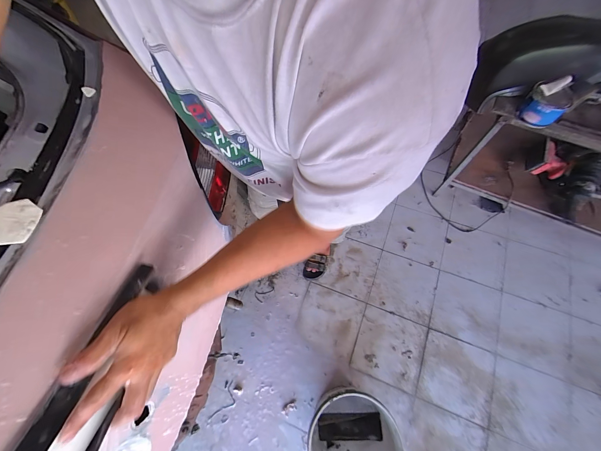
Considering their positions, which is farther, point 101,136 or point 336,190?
point 101,136

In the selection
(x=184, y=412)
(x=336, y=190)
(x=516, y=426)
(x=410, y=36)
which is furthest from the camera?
(x=516, y=426)

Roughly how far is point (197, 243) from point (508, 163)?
1614 mm

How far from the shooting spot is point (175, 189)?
0.421 m

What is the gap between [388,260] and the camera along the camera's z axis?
4.447 ft

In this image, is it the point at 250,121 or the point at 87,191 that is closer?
the point at 250,121

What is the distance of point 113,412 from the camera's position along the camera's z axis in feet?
1.065

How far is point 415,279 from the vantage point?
4.328ft

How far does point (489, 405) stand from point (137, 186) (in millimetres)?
1505

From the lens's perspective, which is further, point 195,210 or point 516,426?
point 516,426

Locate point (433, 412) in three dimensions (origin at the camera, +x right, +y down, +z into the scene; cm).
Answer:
(57.1, 80.1, 110.2)

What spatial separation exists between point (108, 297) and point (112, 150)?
20.7 cm

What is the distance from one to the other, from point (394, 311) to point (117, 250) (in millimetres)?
1209

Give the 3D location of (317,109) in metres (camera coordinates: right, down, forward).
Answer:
(0.011, -0.074, 0.165)

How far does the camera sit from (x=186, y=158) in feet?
1.462

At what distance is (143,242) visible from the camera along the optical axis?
1.220ft

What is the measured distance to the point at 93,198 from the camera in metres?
0.346

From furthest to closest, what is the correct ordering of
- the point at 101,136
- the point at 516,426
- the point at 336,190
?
the point at 516,426 → the point at 101,136 → the point at 336,190

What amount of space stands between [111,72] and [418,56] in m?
0.460

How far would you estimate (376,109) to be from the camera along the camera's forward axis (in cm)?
14.9

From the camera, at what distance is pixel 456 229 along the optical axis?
140.8 cm

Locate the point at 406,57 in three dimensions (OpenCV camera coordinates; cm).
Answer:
(5.4, -8.6, 13.2)

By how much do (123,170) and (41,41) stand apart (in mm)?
204
